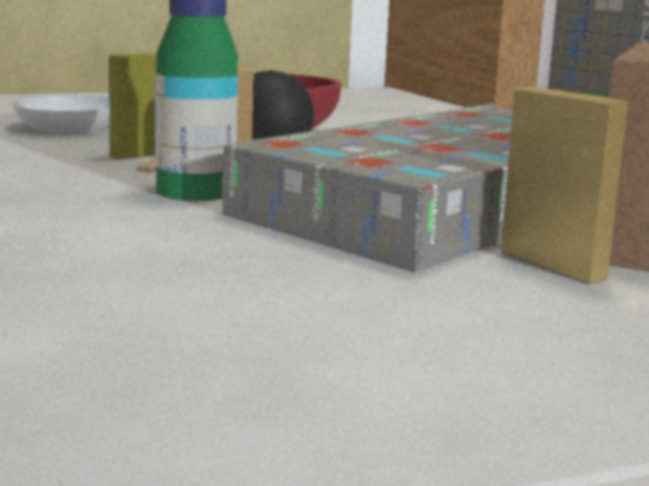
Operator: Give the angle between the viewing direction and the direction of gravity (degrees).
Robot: 73°
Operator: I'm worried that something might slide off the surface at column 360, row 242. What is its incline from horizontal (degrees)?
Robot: 90°
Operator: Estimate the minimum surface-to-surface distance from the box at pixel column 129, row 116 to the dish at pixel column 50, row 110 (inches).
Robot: 3 inches
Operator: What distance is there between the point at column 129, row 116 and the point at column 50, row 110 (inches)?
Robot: 4 inches
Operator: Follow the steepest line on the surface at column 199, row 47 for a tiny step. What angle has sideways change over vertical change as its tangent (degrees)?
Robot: 22°
